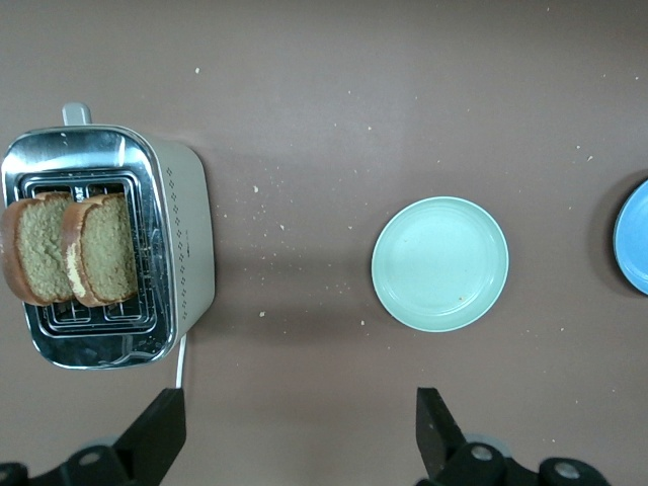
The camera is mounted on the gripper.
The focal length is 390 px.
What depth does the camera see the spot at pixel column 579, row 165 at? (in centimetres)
about 56.5cm

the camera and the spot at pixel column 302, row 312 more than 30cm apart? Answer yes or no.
yes

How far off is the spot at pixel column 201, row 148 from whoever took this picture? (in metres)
about 0.548m

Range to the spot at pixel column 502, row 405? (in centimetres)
about 62.4cm

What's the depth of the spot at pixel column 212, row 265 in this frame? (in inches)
about 21.4in

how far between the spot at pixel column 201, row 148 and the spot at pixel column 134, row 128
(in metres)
about 0.097m

